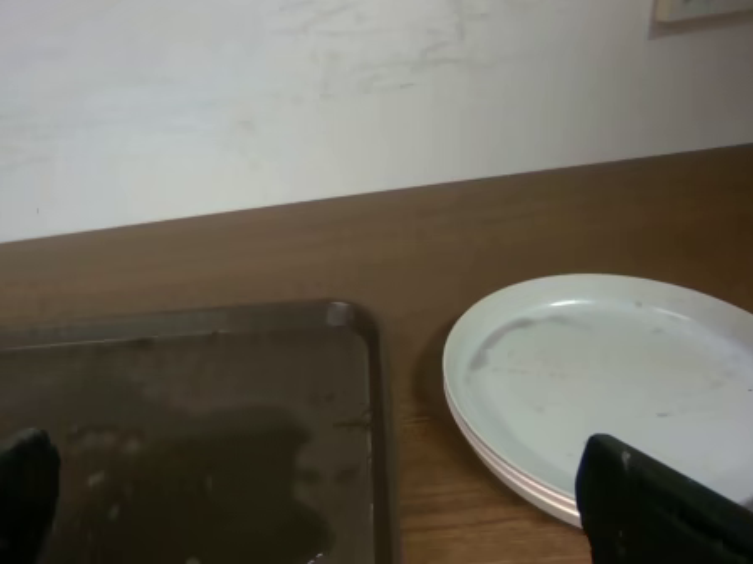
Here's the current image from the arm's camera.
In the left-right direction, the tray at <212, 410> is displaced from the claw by 66 millimeters to the left.
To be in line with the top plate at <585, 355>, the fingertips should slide 166 millimeters to the right.
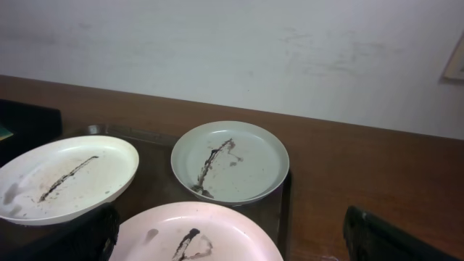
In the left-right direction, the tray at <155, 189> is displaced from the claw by 110 millimeters to the left.
